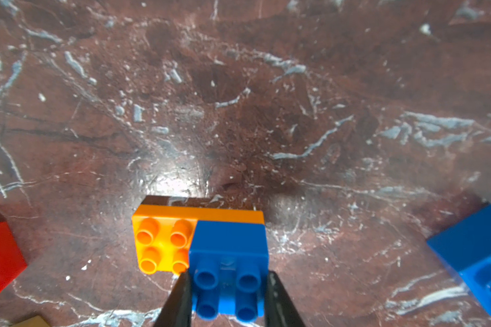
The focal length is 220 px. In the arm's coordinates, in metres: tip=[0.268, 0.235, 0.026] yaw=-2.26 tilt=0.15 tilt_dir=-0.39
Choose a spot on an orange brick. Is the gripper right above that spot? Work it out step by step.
Orange brick: at (160, 245)
Going straight down, the gripper lands at: (228, 282)
Gap right in the picture ≈ -0.034 m
Gap up in the picture ≈ 0.005 m
Picture right, in the arm's axes = (cos(yaw), sin(yaw)) = (cos(-2.26), sin(-2.26)) = (-0.636, -0.772)
Picture up, in the arm's axes = (-sin(yaw), cos(yaw)) = (0.772, -0.636)
Move = gap right × picture right + gap up × picture up = -0.034 × (-0.636, -0.772) + 0.005 × (0.772, -0.636) = (0.025, 0.023) m
Target = tip + move = (0.268, 0.235) + (0.025, 0.023) = (0.293, 0.258) m
Distance to move = √(0.025² + 0.023²) = 0.034 m
Lined up (within 0.02 m)? 0.034 ≥ 0.02, so no
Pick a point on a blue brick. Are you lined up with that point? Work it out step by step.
Blue brick: at (228, 253)
Going straight down, the gripper lands at: (228, 282)
Gap right in the picture ≈ 0.000 m
Gap up in the picture ≈ 0.018 m
Picture right, in the arm's axes = (cos(yaw), sin(yaw)) = (cos(-2.26), sin(-2.26)) = (-0.636, -0.772)
Picture up, in the arm's axes = (-sin(yaw), cos(yaw)) = (0.772, -0.636)
Move = gap right × picture right + gap up × picture up = 0.000 × (-0.636, -0.772) + 0.018 × (0.772, -0.636) = (0.014, -0.011) m
Target = tip + move = (0.268, 0.235) + (0.014, -0.011) = (0.282, 0.224) m
Distance to move = √(0.014² + (-0.011)²) = 0.018 m
Lined up (within 0.02 m)? 0.018 < 0.02, so yes
